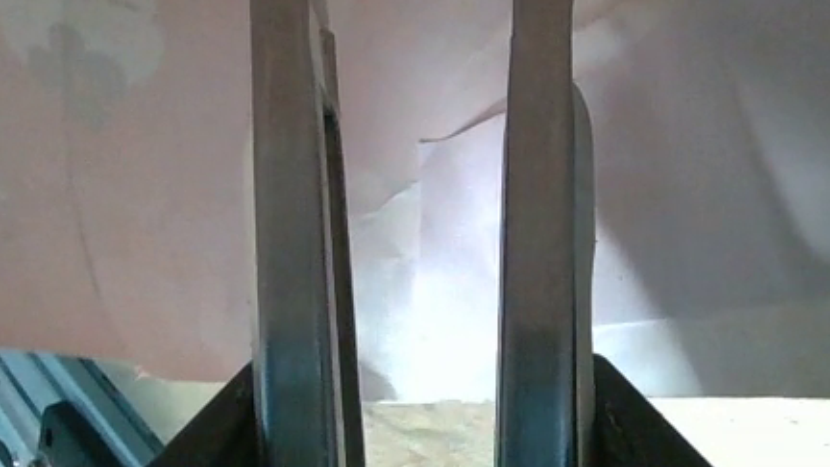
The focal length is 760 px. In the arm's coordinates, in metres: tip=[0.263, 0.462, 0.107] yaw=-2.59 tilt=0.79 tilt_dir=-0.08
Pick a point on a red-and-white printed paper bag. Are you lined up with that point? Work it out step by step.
Red-and-white printed paper bag: at (800, 66)
Where the gripper would land if it went straight down: (696, 264)
Gap right in the image ≈ 0.021 m
Gap up in the image ≈ 0.044 m
Image right, in the arm's axes = (cos(yaw), sin(yaw)) = (cos(-2.59), sin(-2.59)) = (-0.852, -0.524)
Image up, in the arm's axes = (-sin(yaw), cos(yaw)) = (0.524, -0.852)
Move = gap right × image right + gap up × image up = 0.021 × (-0.852, -0.524) + 0.044 × (0.524, -0.852) = (0.005, -0.048) m
New position = tip + move = (0.263, 0.462) + (0.005, -0.048) = (0.268, 0.414) m
Distance to move = √(0.005² + (-0.048)²) = 0.048 m
Lined up (within 0.02 m)? 0.048 ≥ 0.02, so no
